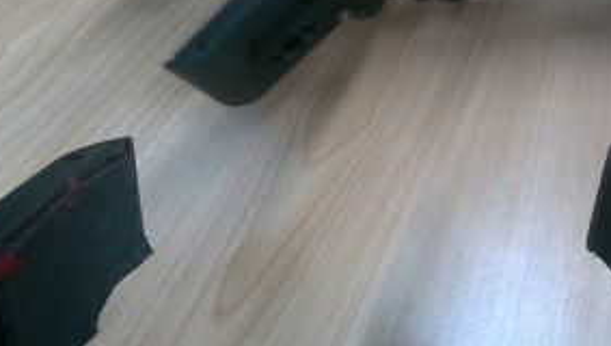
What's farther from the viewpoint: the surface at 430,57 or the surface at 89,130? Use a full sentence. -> Out of the surface at 430,57 and the surface at 89,130, the one further from the camera is the surface at 430,57.
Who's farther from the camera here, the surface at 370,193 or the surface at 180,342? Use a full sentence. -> Of the surface at 370,193 and the surface at 180,342, the one sitting further away is the surface at 370,193.
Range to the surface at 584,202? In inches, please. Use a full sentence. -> From the lens, the surface at 584,202 is about 6.6 inches away.
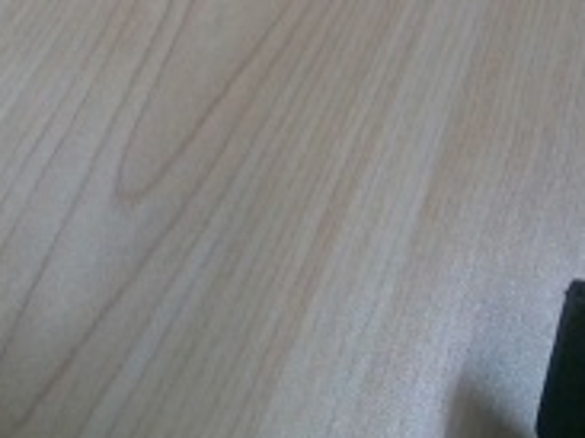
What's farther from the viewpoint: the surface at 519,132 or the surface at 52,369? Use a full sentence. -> Out of the surface at 519,132 and the surface at 52,369, the one further from the camera is the surface at 519,132.
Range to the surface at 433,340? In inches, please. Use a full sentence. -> From the lens, the surface at 433,340 is about 4.3 inches away.
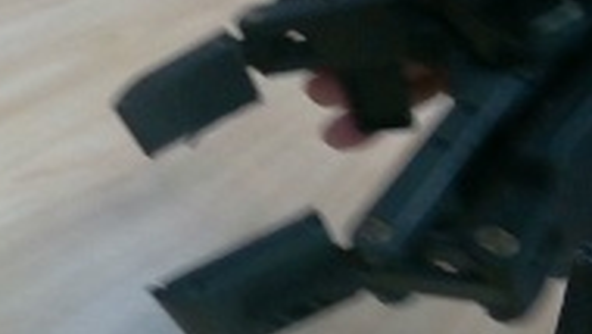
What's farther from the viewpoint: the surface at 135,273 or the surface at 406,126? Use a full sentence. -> Out of the surface at 135,273 and the surface at 406,126, the one further from the camera is the surface at 135,273.
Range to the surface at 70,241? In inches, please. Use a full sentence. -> From the lens, the surface at 70,241 is about 11.6 inches away.
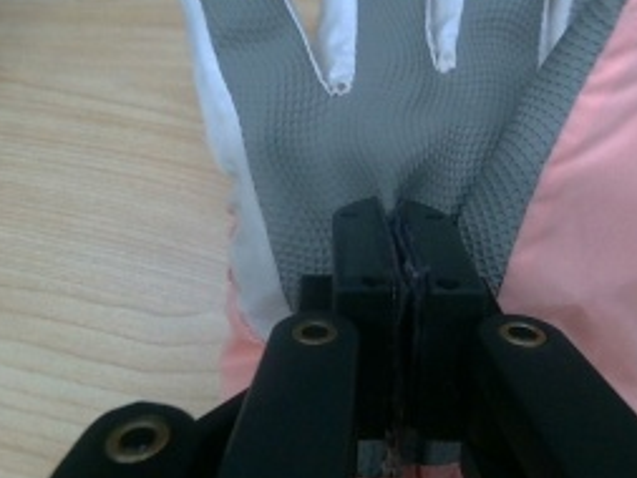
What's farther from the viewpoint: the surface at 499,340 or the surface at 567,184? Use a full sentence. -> Out of the surface at 499,340 and the surface at 567,184, the one further from the camera is the surface at 567,184.
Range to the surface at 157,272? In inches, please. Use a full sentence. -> From the lens, the surface at 157,272 is about 7.5 inches away.
